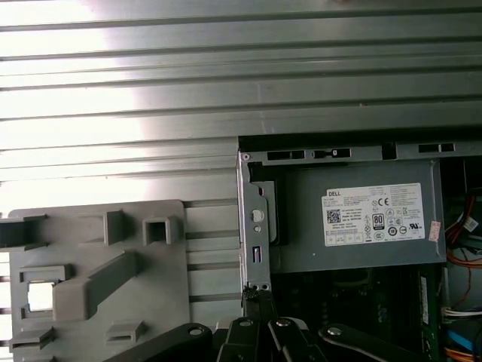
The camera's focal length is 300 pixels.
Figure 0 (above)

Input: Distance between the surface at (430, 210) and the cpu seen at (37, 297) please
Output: 424 mm
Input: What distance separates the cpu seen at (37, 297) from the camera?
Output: 352 mm
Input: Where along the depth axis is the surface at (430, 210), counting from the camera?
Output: 226 mm
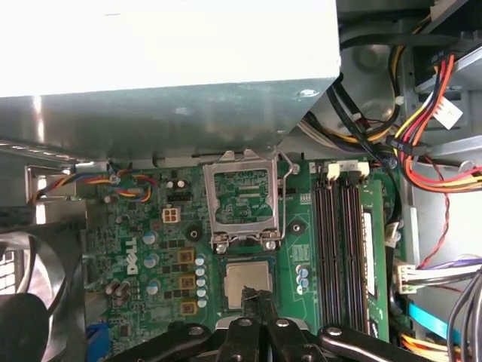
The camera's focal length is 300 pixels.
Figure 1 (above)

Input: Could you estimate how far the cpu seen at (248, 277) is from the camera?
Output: 213 mm
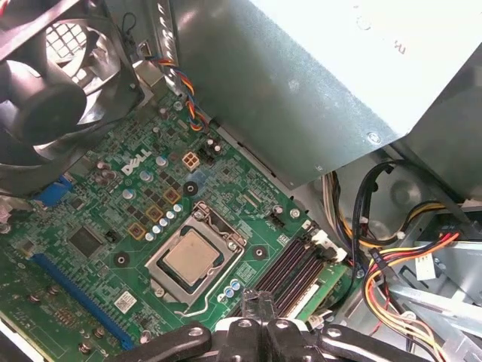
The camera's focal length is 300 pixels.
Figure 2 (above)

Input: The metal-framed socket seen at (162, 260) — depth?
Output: 225 mm
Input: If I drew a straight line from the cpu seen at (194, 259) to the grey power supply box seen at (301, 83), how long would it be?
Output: 152 mm
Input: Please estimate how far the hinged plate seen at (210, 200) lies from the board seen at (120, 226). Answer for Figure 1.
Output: 74 mm
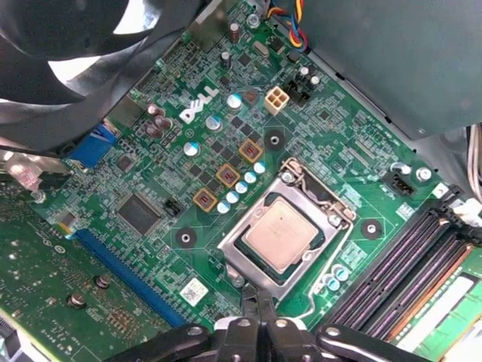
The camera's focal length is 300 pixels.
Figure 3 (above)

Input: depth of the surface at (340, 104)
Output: 174 mm
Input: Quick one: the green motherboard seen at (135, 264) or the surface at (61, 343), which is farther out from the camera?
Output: the green motherboard seen at (135, 264)
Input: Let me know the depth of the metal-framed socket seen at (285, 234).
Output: 165 mm
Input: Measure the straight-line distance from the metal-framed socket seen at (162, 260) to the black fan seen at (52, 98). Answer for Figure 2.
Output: 136 mm
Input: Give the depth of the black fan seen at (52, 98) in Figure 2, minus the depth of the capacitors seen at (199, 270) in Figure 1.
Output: -80 mm
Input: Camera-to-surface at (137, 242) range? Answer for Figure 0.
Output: 371 mm
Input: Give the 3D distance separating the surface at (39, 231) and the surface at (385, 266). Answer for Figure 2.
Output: 255 mm
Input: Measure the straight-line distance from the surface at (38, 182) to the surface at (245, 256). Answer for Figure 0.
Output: 317 mm
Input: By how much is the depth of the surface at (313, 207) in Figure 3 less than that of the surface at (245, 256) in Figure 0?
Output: 38 mm
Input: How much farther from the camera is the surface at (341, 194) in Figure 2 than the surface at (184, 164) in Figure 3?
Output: 97 mm
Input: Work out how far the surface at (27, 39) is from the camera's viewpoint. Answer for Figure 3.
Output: 70 mm
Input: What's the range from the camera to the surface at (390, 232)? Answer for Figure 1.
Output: 210 mm
